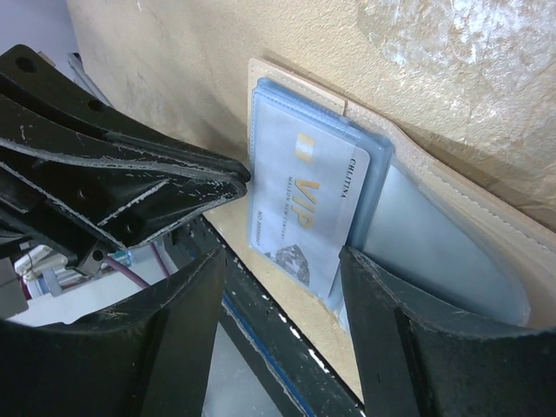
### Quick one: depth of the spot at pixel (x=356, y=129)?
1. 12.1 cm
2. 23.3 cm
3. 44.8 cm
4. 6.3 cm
1. 12.1 cm

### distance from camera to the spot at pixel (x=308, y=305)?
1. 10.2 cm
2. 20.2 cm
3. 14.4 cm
2. 20.2 cm

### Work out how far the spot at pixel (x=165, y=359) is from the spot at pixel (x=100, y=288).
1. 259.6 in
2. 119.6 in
2. 119.6 in

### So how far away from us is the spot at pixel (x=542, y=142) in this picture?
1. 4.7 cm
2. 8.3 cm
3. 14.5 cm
2. 8.3 cm

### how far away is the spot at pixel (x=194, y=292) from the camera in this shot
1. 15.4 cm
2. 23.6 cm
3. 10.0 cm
3. 10.0 cm

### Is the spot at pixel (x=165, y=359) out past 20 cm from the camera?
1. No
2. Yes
1. No

